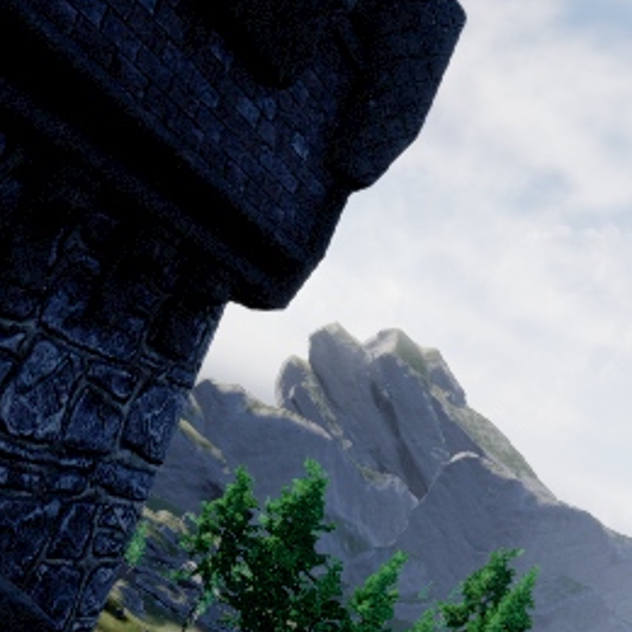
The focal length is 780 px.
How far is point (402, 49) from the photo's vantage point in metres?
7.90

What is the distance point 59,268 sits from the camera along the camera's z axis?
223 inches

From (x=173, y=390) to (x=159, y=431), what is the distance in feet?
1.41

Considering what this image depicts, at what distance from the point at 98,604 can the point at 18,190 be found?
14.0 ft

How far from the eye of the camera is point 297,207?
7.48 metres

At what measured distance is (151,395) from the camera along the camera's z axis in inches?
279

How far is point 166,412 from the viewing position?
24.2ft

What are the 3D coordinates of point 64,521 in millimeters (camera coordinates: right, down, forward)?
(-2222, 1816, 6437)

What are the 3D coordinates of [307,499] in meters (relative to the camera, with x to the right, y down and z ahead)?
(-0.52, 9.95, 40.92)

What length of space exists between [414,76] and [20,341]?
4.50 m

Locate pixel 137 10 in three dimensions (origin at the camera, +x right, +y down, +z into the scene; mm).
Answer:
(-1129, -1811, 5063)

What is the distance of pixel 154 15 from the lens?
521 cm

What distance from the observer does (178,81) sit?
5.57 meters

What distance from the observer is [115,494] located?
23.0 ft

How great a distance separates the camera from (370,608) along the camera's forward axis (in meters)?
35.0
